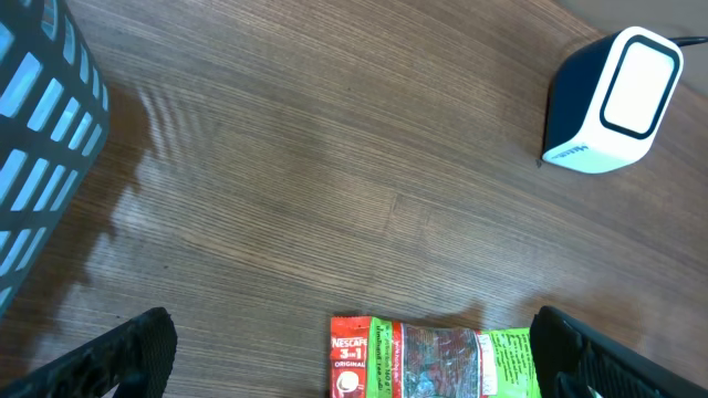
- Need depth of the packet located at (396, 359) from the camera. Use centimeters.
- Roughly 30.5 centimeters from the viewpoint.
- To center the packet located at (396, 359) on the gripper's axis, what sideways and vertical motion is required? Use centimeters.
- Adjust 3.6 centimeters to the right and 18.4 centimeters down.
